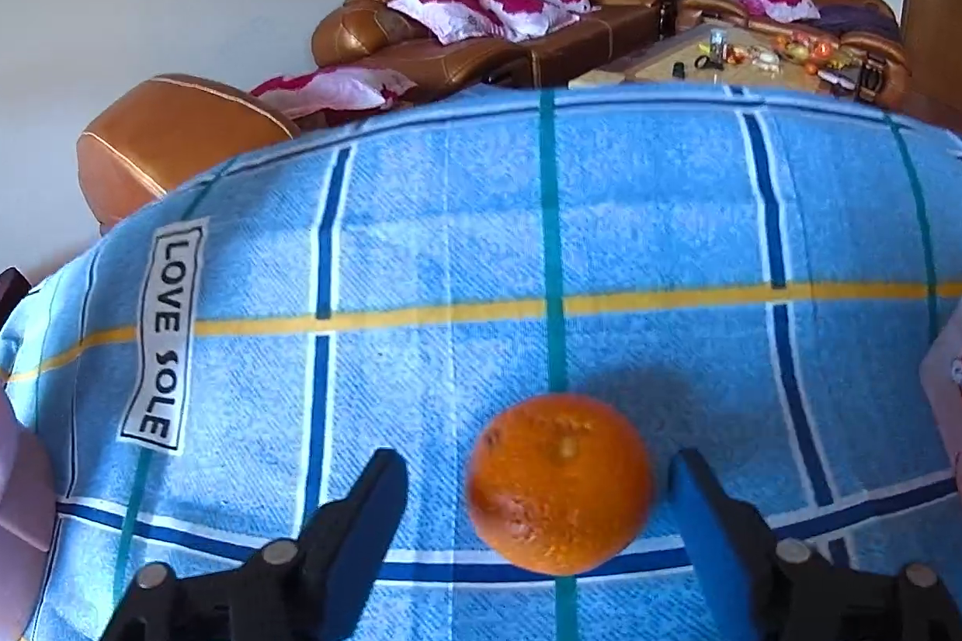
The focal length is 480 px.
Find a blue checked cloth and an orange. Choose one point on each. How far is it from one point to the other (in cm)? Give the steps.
Blue checked cloth: pixel (741, 268), depth ≈ 15.0 cm
Orange: pixel (559, 475), depth ≈ 10.1 cm
Difference in the image plane ≈ 8.4 cm
Depth difference = 15.0 − 10.1 = 4.9 cm
Distance = √(difference in the image plane² + depth difference²) = √(8.4² + 4.9²) = 9.7 cm
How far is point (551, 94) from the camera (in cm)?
17.2
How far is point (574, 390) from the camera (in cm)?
14.3
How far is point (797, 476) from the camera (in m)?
0.123
